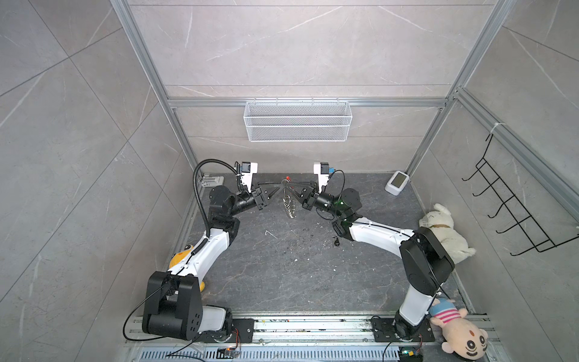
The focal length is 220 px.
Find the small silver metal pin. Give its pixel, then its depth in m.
(266, 231), 1.002 m
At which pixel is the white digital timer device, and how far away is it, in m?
(395, 185), 1.130 m
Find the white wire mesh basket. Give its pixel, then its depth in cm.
(262, 123), 96.3 cm
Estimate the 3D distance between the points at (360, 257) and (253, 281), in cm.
45.0
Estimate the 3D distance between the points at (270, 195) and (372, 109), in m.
0.638
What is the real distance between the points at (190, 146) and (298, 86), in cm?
62.6
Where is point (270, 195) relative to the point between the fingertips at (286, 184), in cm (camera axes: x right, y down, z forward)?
-5.1, 3.6, 1.9
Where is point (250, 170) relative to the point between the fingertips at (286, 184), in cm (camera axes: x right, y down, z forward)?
-10.4, -4.0, -4.2
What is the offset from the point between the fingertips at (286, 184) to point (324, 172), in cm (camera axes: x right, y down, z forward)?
11.8, -3.4, -3.1
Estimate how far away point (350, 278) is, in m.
0.870
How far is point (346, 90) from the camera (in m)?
0.919
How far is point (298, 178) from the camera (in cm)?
121.7
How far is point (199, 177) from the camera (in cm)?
126.1
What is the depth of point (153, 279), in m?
0.430
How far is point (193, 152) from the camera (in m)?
1.150
